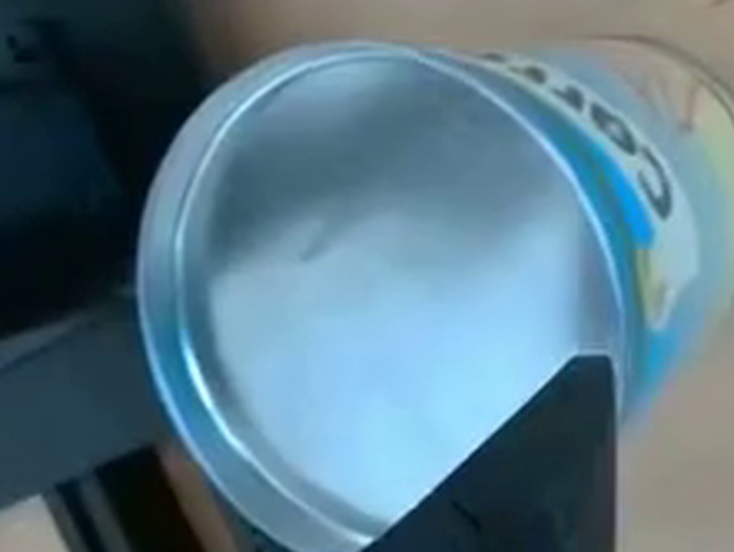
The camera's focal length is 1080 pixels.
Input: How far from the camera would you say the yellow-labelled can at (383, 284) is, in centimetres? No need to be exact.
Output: 15 centimetres
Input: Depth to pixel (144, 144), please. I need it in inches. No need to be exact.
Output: 10 inches
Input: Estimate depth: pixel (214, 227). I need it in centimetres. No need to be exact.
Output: 15 centimetres
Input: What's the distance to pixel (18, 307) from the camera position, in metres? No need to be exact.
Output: 0.23 metres
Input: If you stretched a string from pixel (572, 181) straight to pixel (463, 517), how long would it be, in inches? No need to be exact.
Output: 3 inches
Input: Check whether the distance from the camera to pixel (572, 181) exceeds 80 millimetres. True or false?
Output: True
